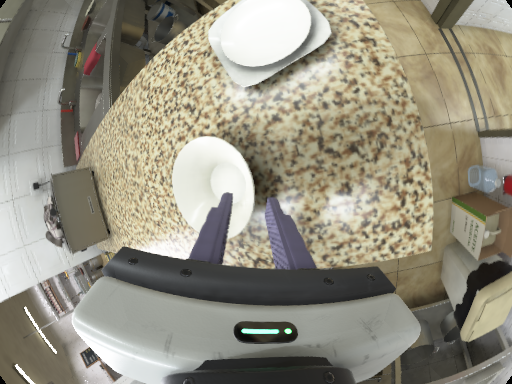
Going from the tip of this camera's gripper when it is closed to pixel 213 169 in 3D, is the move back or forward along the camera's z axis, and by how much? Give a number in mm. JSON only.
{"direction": "forward", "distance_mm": 75}

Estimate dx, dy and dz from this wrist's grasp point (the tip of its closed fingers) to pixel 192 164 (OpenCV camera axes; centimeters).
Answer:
(-8.5, -5.4, 5.5)

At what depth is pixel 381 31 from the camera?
0.146 m

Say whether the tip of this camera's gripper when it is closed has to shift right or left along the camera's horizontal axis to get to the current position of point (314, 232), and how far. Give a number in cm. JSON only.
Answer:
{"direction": "right", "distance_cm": 8.9}

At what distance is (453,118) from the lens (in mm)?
636

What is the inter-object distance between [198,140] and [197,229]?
12.4cm

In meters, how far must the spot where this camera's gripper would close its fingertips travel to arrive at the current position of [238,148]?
0.104

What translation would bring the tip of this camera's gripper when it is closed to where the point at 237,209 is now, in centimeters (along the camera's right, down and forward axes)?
(-1.9, 1.0, 5.7)

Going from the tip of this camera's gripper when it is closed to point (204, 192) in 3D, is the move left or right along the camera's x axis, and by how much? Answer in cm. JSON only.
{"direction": "left", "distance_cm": 7.2}

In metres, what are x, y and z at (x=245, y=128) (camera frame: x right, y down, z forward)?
(-0.015, -0.091, 0.262)

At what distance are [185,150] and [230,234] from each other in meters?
0.127

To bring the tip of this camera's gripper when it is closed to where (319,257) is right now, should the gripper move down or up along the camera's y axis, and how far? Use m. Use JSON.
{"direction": "down", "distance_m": 0.081}

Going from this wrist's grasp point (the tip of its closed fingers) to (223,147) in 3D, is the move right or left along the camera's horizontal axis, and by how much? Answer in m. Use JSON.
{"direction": "left", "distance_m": 0.032}

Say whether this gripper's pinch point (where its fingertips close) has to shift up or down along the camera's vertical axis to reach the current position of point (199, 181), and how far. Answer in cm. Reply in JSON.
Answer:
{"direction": "up", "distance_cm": 3.0}

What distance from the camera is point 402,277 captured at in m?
0.972

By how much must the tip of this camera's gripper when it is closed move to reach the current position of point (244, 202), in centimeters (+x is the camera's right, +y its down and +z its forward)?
(-0.8, 0.0, 4.7)

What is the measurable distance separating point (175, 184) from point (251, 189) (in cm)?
12.4

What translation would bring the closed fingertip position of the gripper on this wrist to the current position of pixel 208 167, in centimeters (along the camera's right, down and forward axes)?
(-6.4, -5.1, 6.9)

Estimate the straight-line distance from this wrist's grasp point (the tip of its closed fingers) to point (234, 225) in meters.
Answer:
0.051

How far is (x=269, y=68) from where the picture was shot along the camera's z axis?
21.2cm
